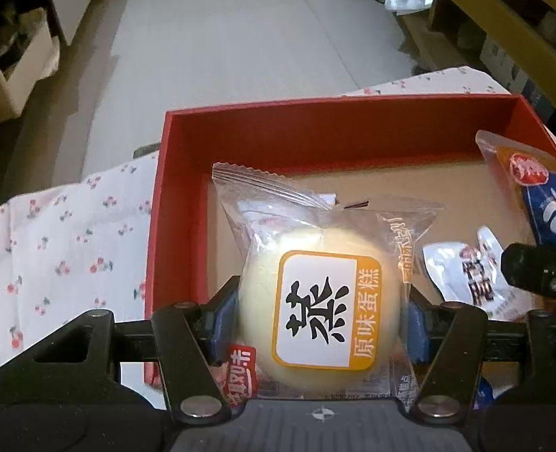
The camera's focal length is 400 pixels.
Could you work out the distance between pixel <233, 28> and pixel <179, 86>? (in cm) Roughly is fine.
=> About 28 cm.
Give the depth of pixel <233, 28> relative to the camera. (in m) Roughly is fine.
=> About 1.01 m.
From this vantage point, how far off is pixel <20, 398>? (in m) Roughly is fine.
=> About 0.06 m.
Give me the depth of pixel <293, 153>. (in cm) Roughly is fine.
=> About 31 cm.
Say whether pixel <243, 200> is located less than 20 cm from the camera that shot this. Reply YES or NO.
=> YES.
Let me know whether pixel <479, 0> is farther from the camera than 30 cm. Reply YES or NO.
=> YES.
